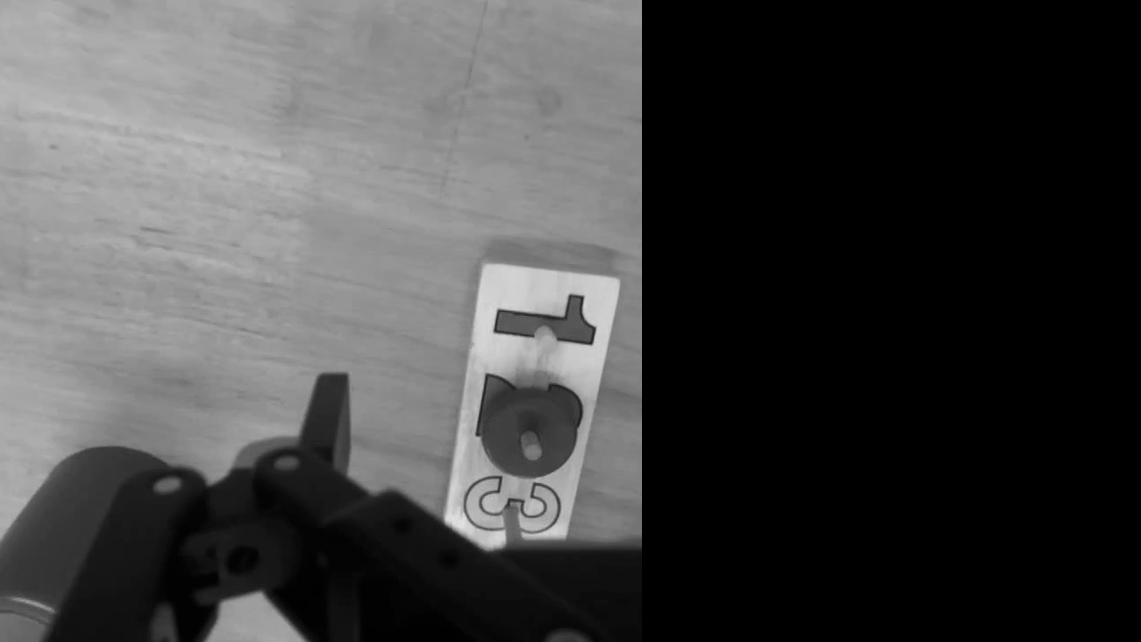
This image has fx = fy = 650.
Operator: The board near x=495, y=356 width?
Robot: ~5.4 centimeters
